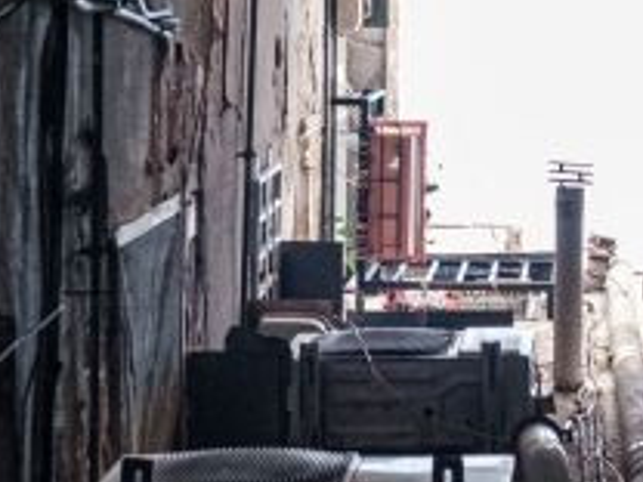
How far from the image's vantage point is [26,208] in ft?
27.5

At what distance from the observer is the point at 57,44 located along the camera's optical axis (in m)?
8.67

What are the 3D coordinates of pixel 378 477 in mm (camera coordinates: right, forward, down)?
(242, 8368, 988)

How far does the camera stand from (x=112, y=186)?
9840 mm

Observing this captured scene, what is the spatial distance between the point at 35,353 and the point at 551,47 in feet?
115

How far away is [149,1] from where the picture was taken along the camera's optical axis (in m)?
10.5

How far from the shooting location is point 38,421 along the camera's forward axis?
8.56 metres

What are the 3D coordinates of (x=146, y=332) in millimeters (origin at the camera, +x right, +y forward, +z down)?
(-919, 10707, 482)

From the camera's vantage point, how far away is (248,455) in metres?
8.44

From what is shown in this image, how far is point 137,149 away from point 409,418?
266 cm

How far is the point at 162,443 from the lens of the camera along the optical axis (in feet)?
37.3

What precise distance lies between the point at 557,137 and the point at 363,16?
23596mm

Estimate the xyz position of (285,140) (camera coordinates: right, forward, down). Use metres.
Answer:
(-0.28, 16.21, -0.82)

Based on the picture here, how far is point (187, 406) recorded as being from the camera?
38.7ft

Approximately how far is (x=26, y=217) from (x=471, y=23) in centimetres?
3493

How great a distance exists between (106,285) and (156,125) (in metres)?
1.37

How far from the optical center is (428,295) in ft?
59.1

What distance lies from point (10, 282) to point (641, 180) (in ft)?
114
